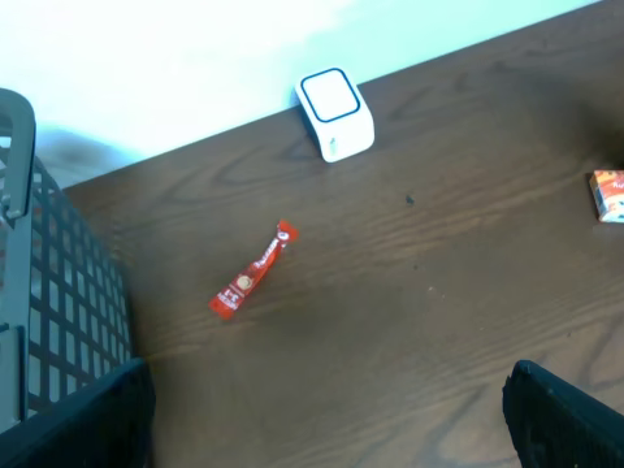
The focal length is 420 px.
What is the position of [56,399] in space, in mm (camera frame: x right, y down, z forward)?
(-171, 111, 285)

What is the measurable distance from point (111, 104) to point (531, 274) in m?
0.629

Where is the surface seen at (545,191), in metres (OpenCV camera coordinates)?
(0.333, -0.060, 0.589)

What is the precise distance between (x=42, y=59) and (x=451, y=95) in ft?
1.997

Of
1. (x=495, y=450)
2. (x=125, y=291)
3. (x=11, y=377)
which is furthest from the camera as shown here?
(x=125, y=291)

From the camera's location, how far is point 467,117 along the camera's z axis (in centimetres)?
68.3

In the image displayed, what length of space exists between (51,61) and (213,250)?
320mm

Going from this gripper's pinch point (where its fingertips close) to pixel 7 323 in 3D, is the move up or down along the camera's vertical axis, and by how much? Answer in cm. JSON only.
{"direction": "down", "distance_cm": 2.1}

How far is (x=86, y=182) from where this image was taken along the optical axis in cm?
70.1

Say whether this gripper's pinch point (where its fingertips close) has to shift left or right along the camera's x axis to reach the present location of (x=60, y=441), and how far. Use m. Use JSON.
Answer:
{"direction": "left", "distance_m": 0.042}

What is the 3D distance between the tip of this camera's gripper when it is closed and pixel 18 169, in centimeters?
33.0

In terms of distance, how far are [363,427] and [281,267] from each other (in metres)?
0.225

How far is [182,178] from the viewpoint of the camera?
2.238ft

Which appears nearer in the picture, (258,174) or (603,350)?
(603,350)

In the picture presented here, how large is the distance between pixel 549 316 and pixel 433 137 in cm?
32.1

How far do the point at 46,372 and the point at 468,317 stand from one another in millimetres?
428

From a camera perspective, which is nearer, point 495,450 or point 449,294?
point 495,450

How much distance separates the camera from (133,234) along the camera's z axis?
0.632 m

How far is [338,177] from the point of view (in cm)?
64.5

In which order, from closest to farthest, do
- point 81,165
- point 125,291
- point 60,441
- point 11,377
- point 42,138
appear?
point 60,441 → point 11,377 → point 125,291 → point 42,138 → point 81,165

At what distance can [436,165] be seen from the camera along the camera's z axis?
636mm

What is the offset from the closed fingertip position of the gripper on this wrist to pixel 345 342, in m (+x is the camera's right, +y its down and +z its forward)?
(0.038, 0.097, 0.412)

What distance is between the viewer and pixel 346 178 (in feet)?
2.107

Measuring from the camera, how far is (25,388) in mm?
244

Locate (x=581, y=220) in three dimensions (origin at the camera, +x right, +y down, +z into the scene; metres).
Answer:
(0.366, -0.019, 0.557)

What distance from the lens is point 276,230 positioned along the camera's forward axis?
0.605 meters

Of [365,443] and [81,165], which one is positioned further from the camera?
[81,165]
